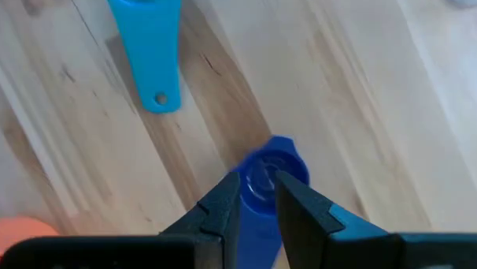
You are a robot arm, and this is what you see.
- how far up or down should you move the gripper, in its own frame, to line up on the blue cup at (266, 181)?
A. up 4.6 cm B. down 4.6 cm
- B
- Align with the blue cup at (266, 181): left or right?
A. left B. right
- B
